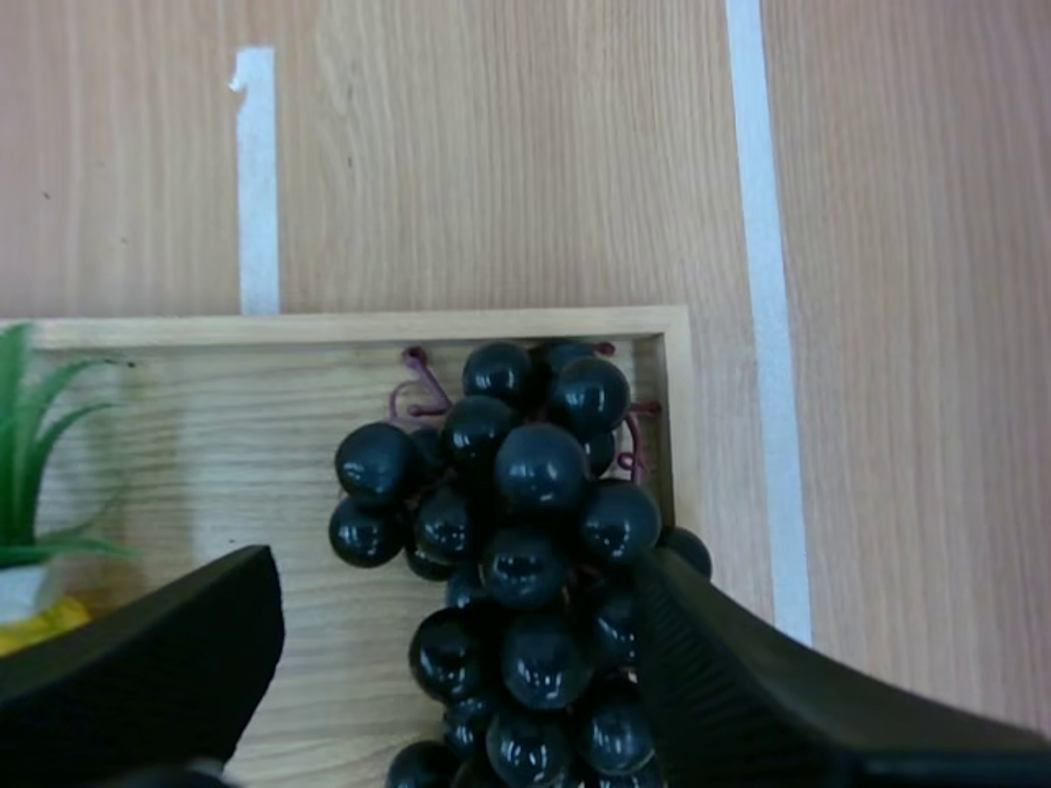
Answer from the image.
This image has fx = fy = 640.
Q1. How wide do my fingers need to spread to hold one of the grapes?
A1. 1.9 centimeters

